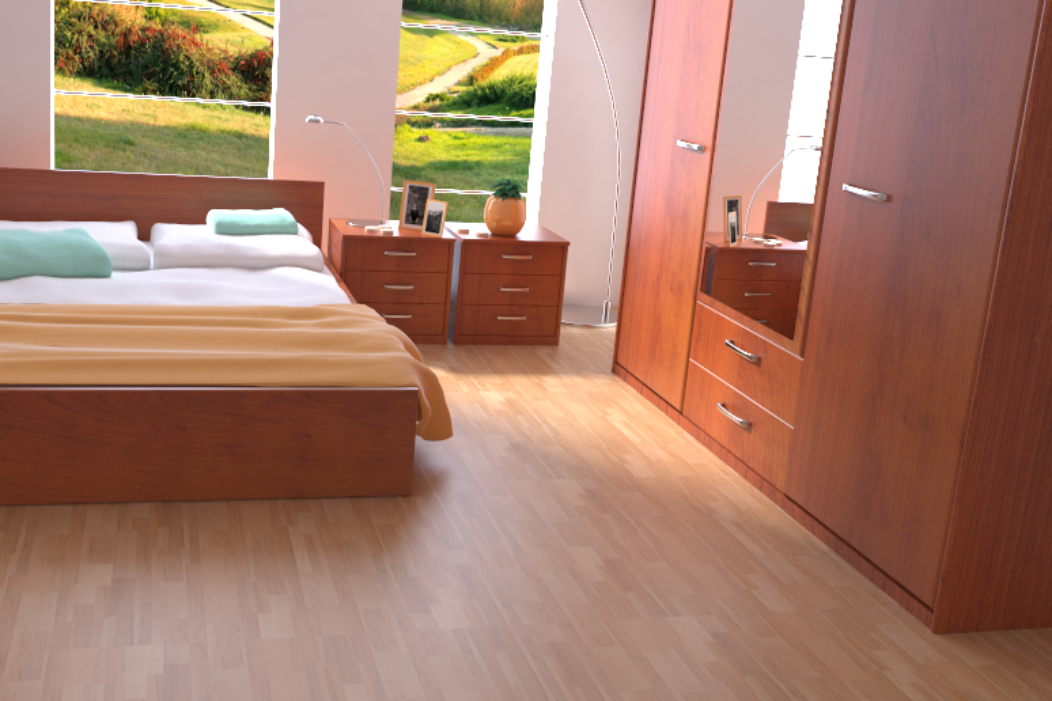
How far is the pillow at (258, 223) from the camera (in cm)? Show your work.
Endpoints: (207, 223), (297, 221)
True size ≈ 34.8 cm
Size in the image = √((297 − 207)² + (223 − 221)²) = 90 px
Focal length ≈ 1210 px
Depth = focal length × true size ÷ size in the image = 1210 × 34.8 ÷ 90 = 467.9 cm
